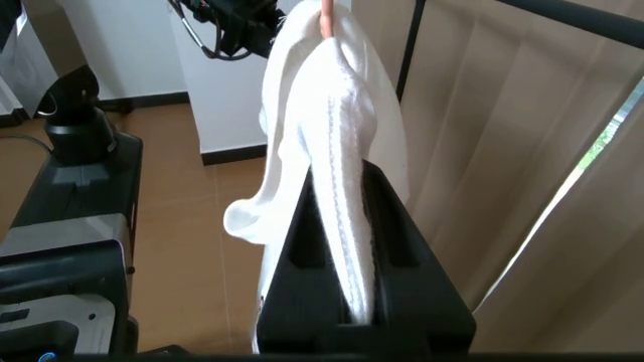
<question>What depth does the camera see the point at (565, 46) at? I need it in cm.</question>
<answer>63 cm, roughly.</answer>
<question>Camera-to-point at (55, 105) range? I need it in cm.</question>
<answer>Around 47 cm.</answer>
<question>please estimate depth for the point at (147, 319)
I need it in cm.</question>
<answer>It's roughly 128 cm from the lens.</answer>
